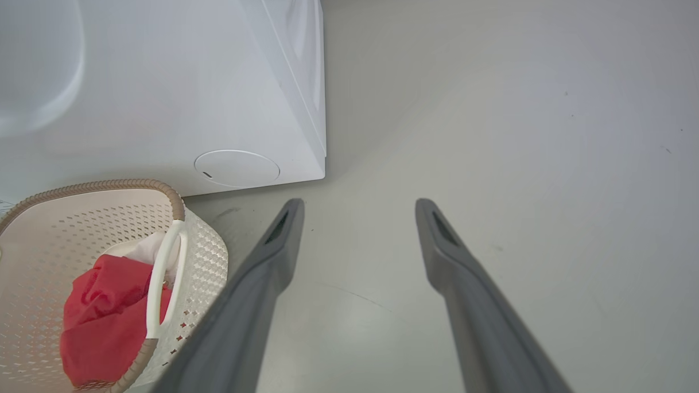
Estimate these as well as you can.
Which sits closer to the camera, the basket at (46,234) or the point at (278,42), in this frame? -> The point at (278,42)
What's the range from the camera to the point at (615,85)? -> 45.7 centimeters
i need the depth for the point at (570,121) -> 44.5 centimeters
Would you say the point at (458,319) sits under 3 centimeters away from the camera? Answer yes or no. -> No
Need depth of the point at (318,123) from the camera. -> 44.7 centimeters
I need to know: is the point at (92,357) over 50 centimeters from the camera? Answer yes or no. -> No
